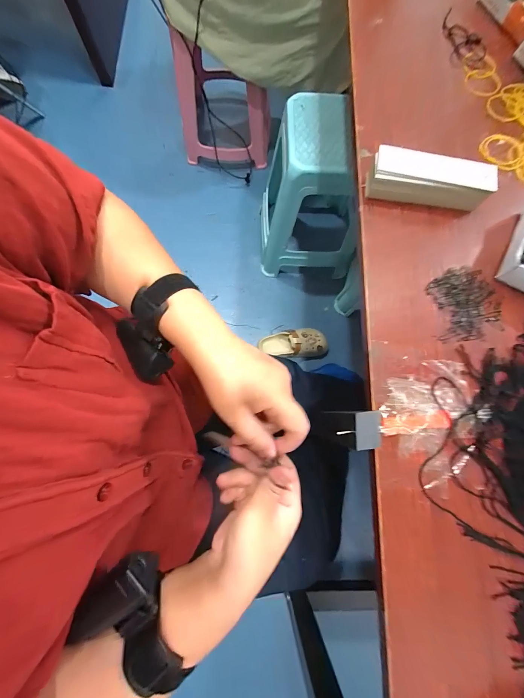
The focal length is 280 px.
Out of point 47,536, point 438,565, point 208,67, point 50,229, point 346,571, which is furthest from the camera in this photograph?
point 208,67

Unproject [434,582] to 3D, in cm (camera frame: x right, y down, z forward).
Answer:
(14.1, 19.2, 22.7)

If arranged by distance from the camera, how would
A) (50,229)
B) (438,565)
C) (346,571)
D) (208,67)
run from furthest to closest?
1. (208,67)
2. (346,571)
3. (438,565)
4. (50,229)

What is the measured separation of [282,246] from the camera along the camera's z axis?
0.920m

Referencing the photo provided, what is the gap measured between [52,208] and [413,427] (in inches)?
13.49

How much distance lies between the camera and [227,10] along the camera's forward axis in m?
0.722

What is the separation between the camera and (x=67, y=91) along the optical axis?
4.497ft

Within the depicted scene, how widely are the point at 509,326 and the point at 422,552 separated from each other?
0.773 ft

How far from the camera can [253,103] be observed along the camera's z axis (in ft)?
3.311

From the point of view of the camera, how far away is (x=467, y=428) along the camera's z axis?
25.6cm

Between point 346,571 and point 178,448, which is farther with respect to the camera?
point 346,571

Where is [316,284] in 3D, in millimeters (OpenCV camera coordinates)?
(215, -259, 1102)

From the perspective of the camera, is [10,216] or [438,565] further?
[438,565]

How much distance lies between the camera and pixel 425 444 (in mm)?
251

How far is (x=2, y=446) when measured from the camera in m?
0.150

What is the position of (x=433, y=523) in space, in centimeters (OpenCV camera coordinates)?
(14.7, 15.0, 23.7)

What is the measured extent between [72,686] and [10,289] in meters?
0.296

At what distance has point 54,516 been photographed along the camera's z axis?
6.58 inches

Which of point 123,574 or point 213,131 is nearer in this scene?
point 123,574

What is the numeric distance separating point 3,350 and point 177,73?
1333mm

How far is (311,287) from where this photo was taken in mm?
1117

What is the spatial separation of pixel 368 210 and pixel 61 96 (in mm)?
1924

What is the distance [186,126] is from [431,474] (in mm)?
1426
